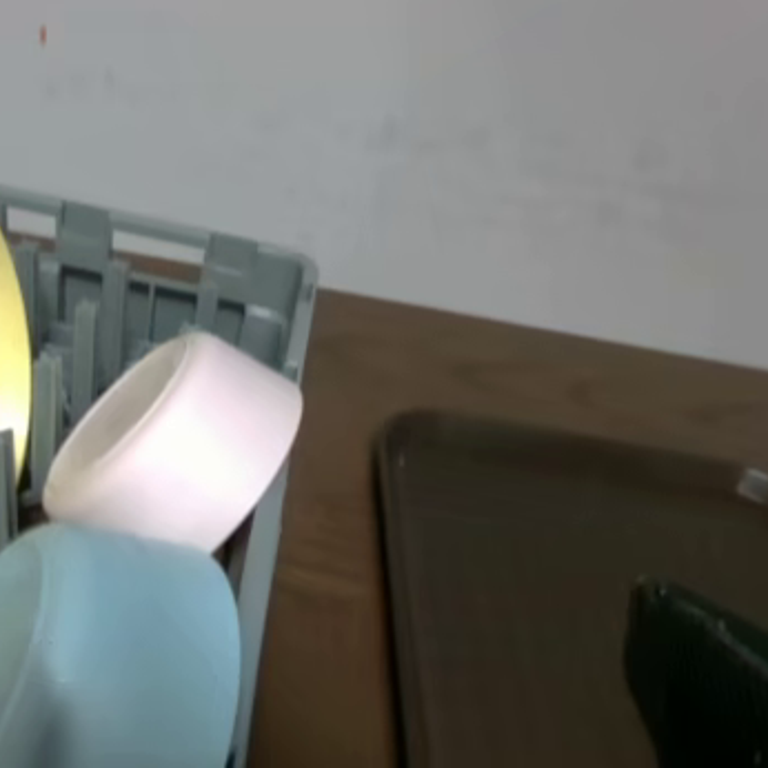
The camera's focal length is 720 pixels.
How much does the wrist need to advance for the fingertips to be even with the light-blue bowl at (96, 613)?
2.4 in
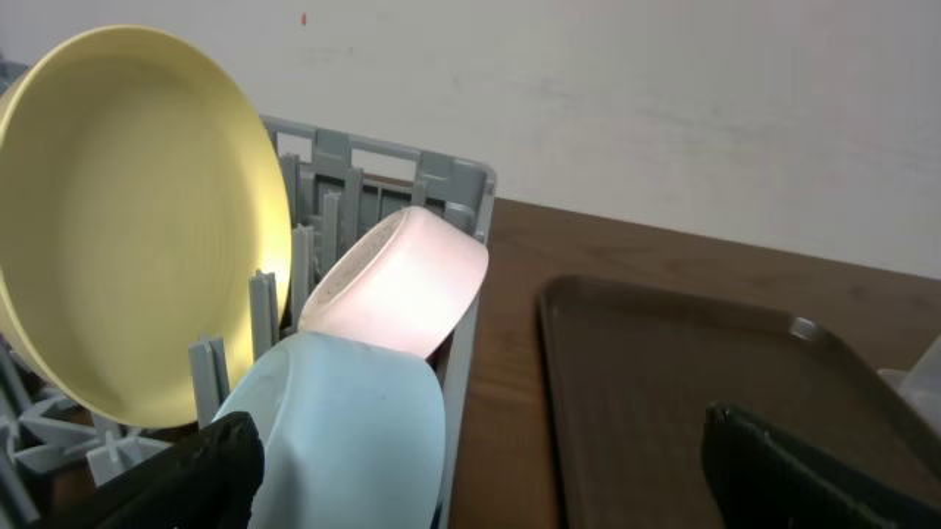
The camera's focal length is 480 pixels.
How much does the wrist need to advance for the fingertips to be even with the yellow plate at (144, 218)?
6.0 in
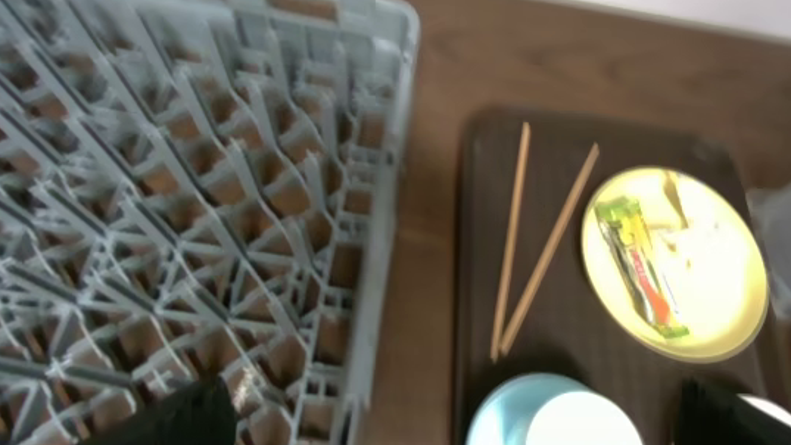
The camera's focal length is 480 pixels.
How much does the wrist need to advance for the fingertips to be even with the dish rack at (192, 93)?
13.6 in
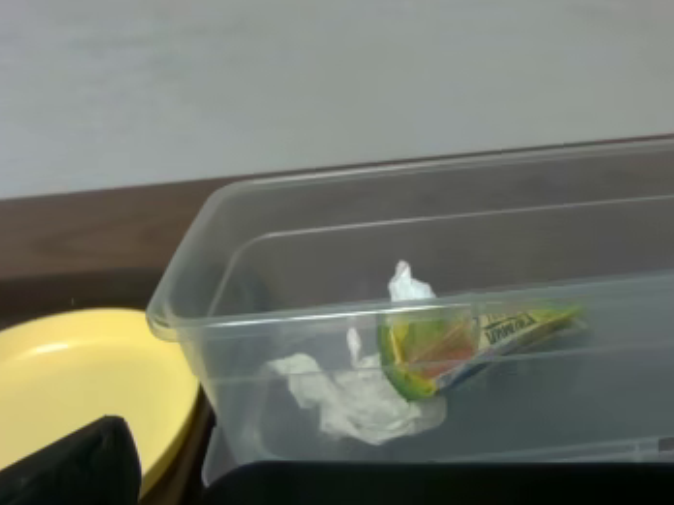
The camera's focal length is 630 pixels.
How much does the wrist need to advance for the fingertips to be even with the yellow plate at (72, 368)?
9.5 in
